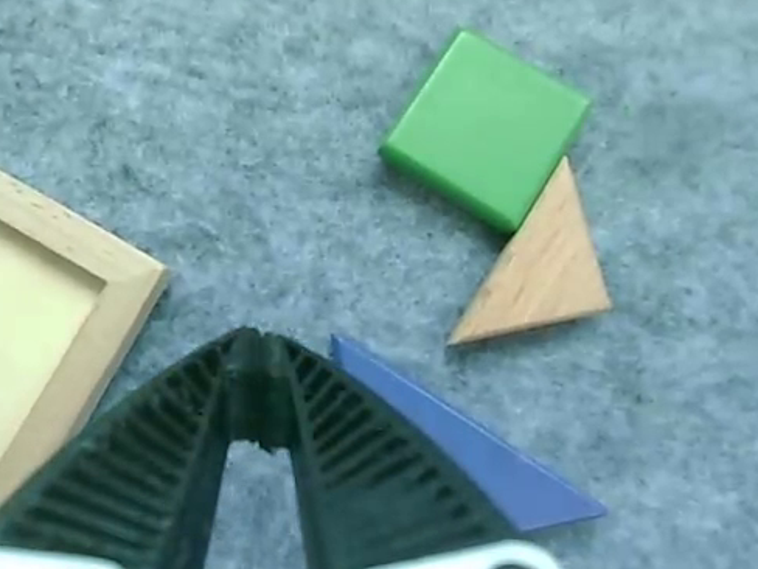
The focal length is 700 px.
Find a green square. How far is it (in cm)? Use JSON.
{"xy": [486, 126], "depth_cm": 15.7}
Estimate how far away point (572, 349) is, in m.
0.156
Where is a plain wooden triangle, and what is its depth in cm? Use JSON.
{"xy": [541, 268], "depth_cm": 15.1}
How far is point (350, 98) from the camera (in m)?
0.170
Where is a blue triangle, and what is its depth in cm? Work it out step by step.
Pixel: (460, 440)
Endpoints: (335, 360), (569, 523)
Size in the image = sqrt((569 - 335)^2 + (523 - 360)^2) = 285 px
Physical size: about 5.7 cm
Distance = focal length * physical size / size in the image = 700 * 5.7 / 285 = 14.0 cm
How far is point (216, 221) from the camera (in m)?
0.165
